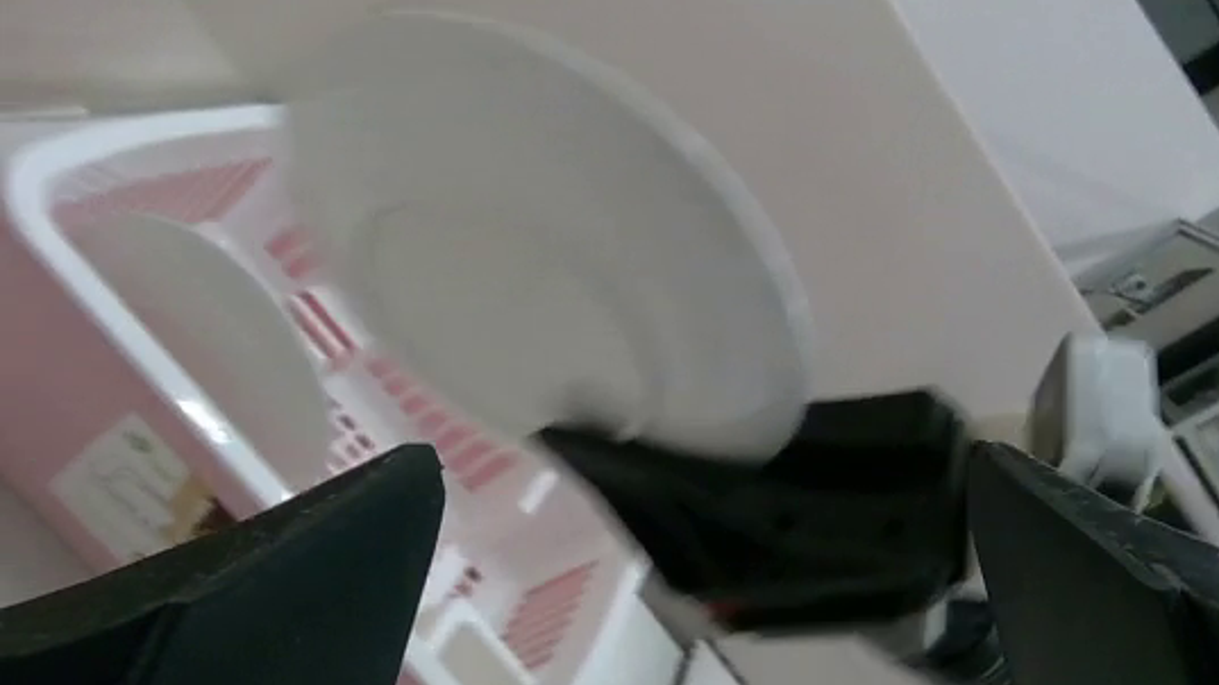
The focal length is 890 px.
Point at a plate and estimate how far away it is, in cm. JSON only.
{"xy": [194, 293], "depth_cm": 43.3}
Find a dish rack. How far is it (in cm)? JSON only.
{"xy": [532, 586], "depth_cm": 72.0}
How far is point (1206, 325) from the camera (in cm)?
352.3
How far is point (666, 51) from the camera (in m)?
0.83
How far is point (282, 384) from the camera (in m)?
0.45
